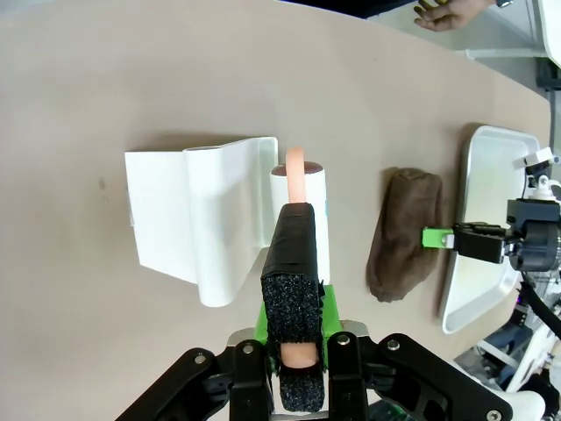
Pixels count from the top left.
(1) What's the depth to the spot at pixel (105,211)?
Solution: 9.8 inches.
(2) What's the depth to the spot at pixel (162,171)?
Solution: 8.7 inches.
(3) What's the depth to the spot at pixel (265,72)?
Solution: 10.8 inches.
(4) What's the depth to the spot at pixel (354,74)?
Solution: 12.4 inches.
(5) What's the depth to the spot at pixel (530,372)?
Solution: 67.0 inches.
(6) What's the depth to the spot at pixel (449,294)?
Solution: 18.9 inches.
